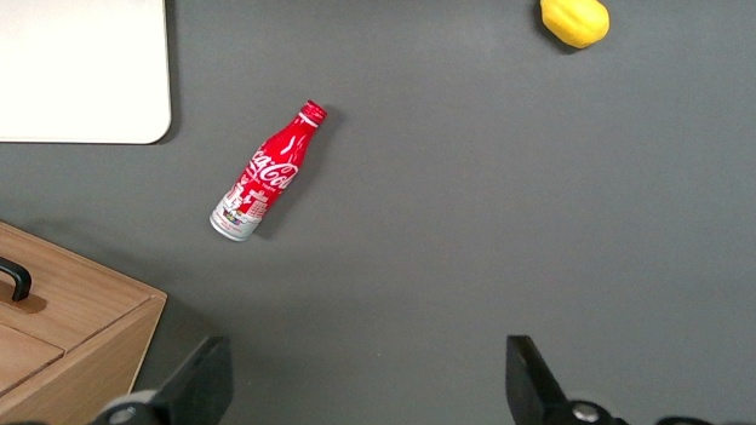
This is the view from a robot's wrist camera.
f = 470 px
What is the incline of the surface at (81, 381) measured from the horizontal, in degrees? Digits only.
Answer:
89
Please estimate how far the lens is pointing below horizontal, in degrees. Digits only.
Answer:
79
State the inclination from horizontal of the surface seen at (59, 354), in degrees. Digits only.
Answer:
90
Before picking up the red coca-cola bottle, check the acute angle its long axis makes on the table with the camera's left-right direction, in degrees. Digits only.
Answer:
51
